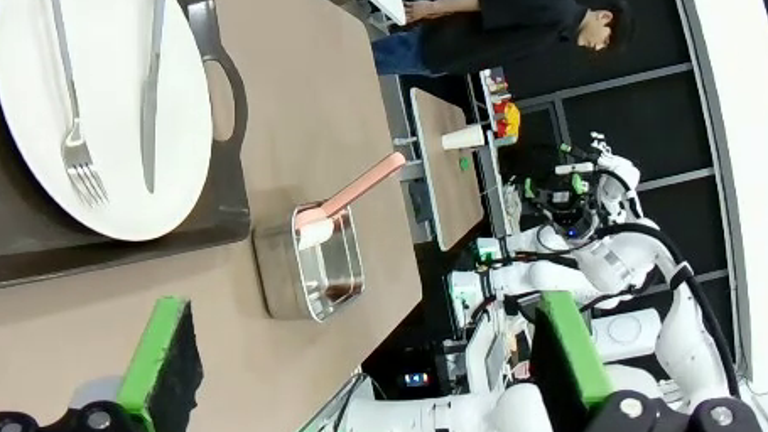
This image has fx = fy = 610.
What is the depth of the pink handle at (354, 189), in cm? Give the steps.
Actual span ≈ 10.8 cm
Endpoints: (324, 212), (402, 156)
Apparent span = √((402 − 324)² + (212 − 156)²) = 96 px
Depth = focal length × actual span / apparent span = 610 × 10.8 / 96 = 68.6 cm
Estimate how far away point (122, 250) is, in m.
0.43
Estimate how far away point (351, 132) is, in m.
1.03
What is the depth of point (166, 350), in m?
0.13
